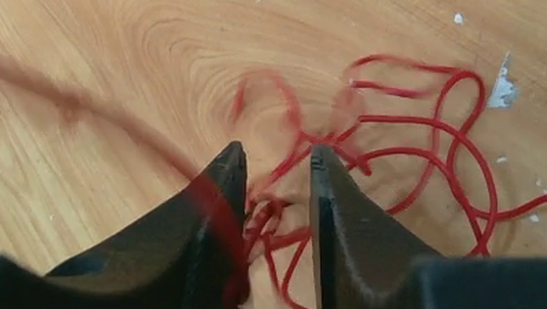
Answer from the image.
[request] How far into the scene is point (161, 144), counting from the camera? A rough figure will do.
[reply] 0.23 metres.
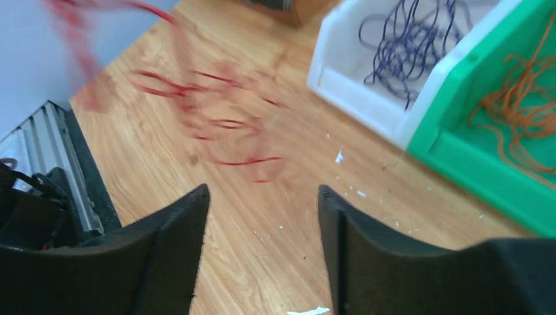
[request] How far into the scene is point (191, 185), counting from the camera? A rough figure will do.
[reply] 0.32 metres.
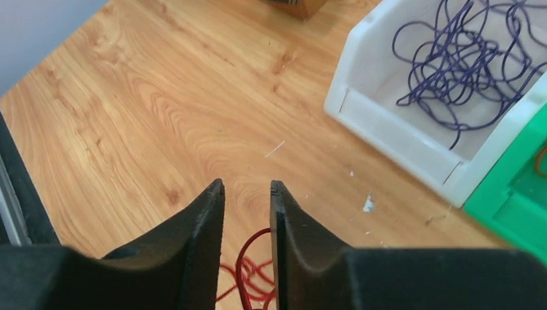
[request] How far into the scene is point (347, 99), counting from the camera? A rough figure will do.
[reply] 0.26 metres.
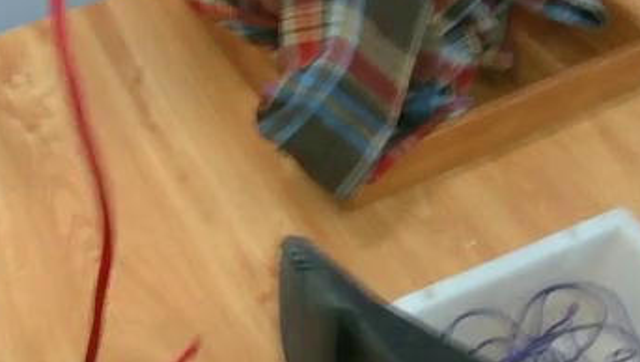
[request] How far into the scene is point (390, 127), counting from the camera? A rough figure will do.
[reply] 0.50 metres.
